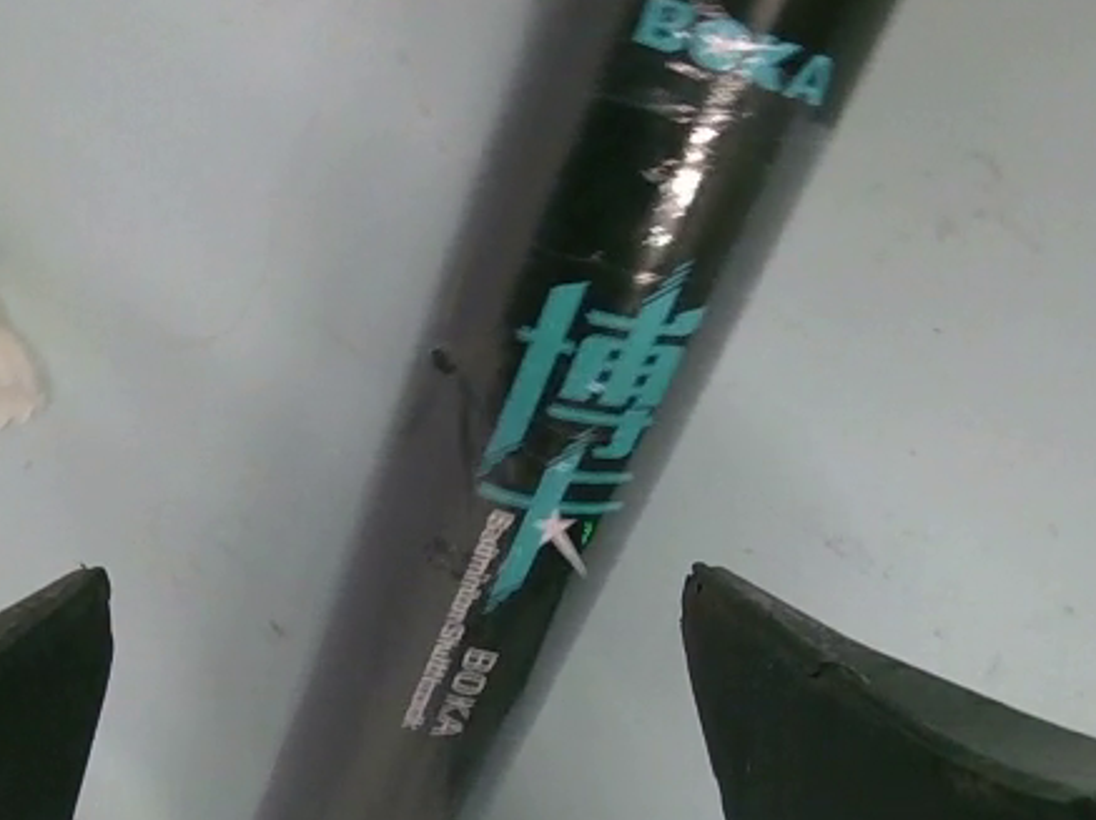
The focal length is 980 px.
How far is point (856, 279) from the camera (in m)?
0.220
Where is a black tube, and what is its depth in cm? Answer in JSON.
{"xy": [678, 101], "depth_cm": 16.9}
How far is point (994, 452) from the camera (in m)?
0.216
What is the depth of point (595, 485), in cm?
20.6
